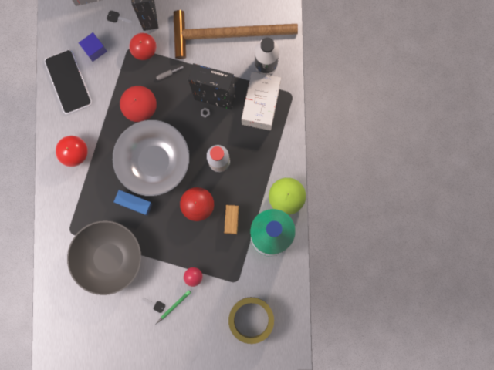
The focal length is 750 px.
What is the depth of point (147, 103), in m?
1.665
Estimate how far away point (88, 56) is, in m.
1.749
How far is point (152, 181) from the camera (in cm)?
170.6
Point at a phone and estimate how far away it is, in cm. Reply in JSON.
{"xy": [68, 82], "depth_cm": 173.4}
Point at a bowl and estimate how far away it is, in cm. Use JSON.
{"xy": [103, 257], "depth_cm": 168.8}
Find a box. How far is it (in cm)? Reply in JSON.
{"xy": [212, 85], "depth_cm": 155.2}
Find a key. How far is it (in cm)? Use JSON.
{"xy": [116, 17], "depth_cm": 175.7}
